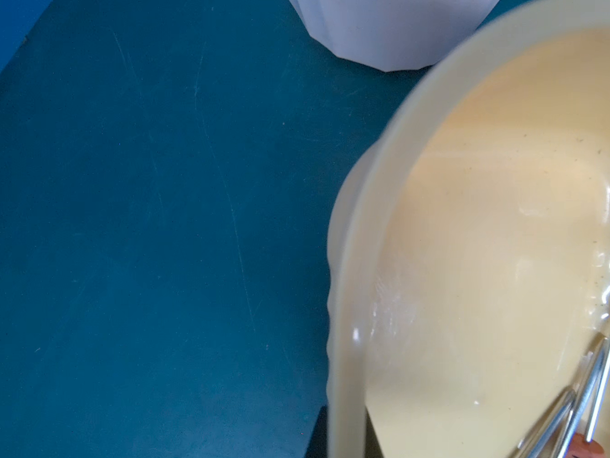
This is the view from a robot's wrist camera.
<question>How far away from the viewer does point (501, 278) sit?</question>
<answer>132 mm</answer>
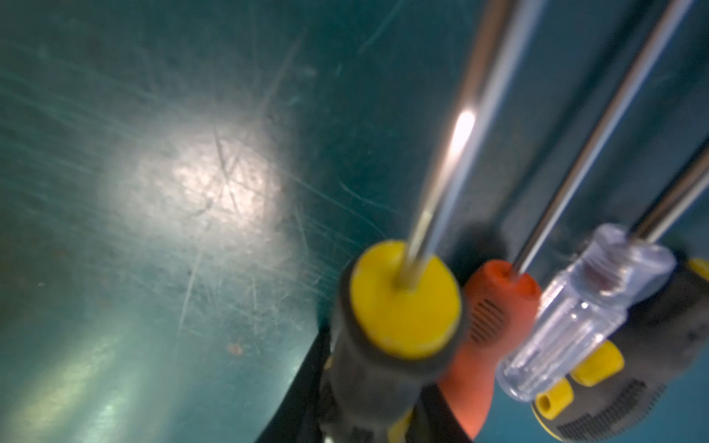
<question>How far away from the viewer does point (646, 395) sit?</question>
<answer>80 mm</answer>
